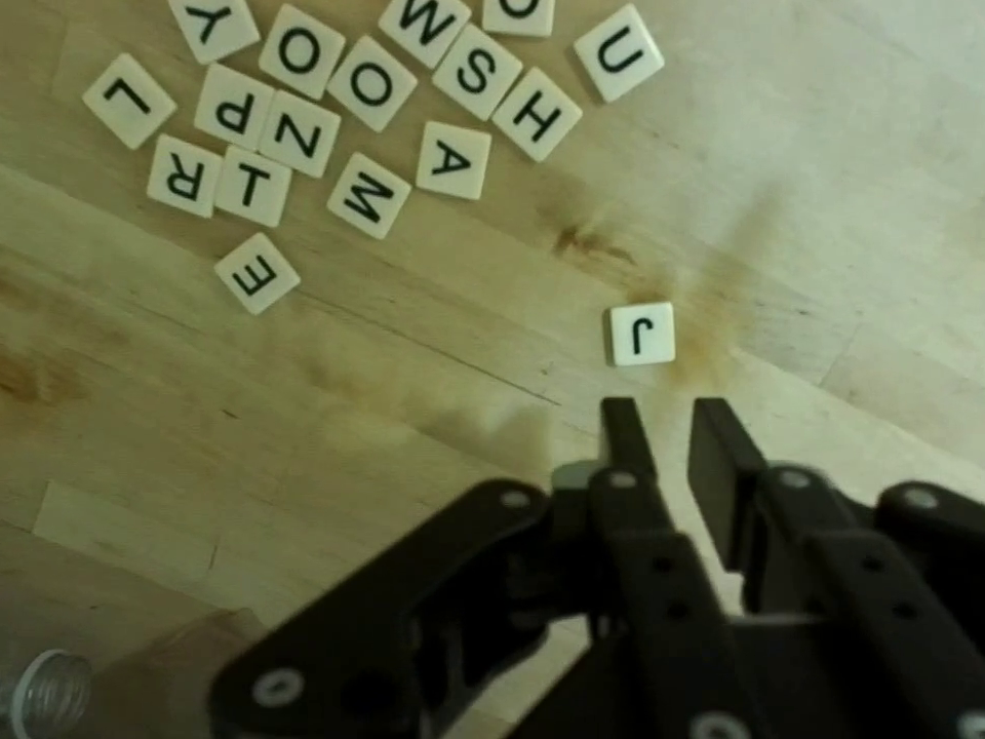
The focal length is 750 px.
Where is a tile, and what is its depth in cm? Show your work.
Pixel: (126, 99)
Edge pixels: (106, 124), (152, 79)
Span in the image = √((152 − 106)² + (124 − 79)²) = 64 px
Actual span ≈ 1.9 cm
Distance from the camera = focal length × actual span ÷ span in the image = 750 × 1.9 ÷ 64 = 22.3 cm
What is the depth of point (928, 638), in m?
0.082
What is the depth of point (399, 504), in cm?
25.3
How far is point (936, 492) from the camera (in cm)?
12.1
